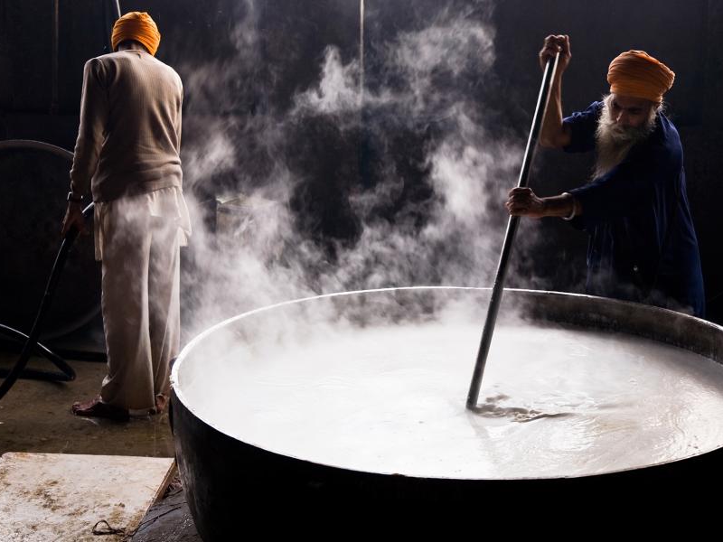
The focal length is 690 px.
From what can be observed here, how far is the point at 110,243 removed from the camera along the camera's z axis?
132 inches

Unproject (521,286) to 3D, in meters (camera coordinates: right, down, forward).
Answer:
(1.19, 0.12, 5.11)

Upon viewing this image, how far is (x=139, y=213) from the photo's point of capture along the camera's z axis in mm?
3370

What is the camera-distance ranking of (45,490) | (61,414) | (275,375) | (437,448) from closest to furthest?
(437,448), (275,375), (45,490), (61,414)

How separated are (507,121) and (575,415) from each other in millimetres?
3631

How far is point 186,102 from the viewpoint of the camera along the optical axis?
15.3 ft

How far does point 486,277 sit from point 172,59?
2655mm

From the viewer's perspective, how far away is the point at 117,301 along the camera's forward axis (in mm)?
3387

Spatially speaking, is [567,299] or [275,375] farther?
[567,299]

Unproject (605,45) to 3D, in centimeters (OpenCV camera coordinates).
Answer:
(173, -160, 489)

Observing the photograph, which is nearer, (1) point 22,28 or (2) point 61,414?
(2) point 61,414

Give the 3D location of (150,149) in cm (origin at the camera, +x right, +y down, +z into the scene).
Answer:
(-103, -60, 340)

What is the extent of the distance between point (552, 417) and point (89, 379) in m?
3.21

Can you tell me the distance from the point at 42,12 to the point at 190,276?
2078mm

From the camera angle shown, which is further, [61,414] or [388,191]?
[388,191]

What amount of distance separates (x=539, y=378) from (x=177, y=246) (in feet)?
7.36

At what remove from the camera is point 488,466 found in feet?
4.52

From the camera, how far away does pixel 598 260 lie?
2.61 m

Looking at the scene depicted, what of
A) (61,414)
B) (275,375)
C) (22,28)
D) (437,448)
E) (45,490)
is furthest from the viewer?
(22,28)

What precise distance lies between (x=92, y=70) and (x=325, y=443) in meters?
2.45

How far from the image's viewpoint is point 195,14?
4587mm

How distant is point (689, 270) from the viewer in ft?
8.11

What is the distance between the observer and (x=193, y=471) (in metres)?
1.31
